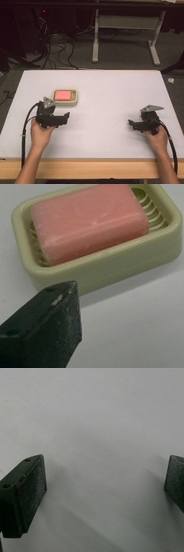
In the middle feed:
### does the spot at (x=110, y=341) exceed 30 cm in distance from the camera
no

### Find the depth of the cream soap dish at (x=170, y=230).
~19.2 cm

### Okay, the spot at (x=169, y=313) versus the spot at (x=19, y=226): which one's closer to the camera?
the spot at (x=169, y=313)

